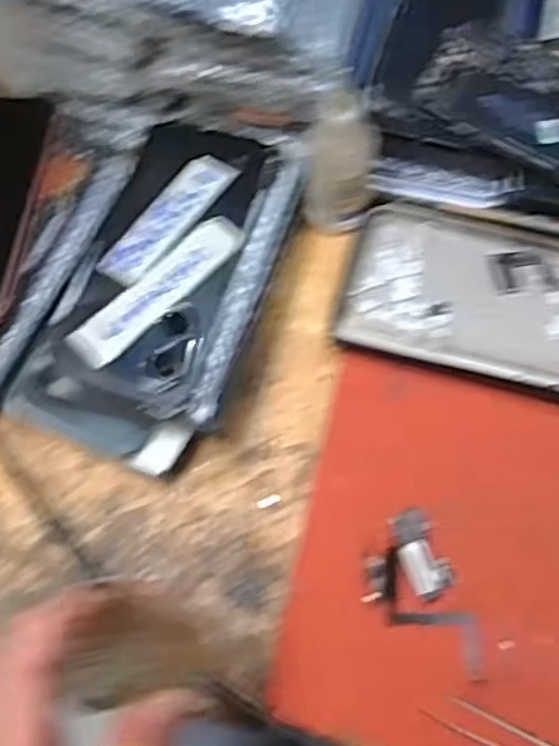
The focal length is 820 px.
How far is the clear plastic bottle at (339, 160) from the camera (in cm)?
44.8
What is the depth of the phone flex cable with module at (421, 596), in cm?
36.0
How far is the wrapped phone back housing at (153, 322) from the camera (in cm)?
43.1
